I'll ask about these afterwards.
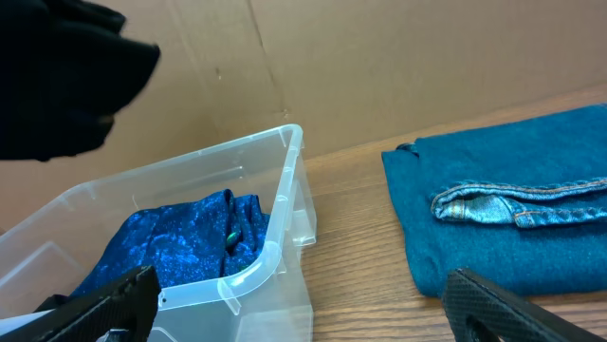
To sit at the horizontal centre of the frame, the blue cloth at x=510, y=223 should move left.
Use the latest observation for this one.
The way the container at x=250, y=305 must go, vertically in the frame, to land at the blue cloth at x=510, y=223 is up.
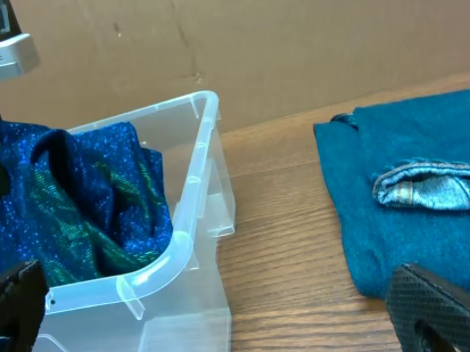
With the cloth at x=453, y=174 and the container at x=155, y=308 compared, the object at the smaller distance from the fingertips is the container.
